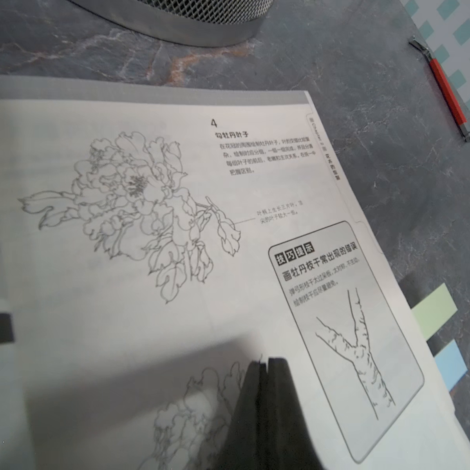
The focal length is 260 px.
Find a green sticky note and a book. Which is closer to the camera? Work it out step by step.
Green sticky note: pixel (434, 310), depth: about 19.5 cm
Book: pixel (131, 239), depth: about 10.4 cm
Depths: 10.4 < 19.5
Closer to the camera: book
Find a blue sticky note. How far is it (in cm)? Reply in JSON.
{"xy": [449, 361], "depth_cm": 18.2}
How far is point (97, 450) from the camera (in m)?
0.079
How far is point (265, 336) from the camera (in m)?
0.113
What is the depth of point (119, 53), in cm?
14.4
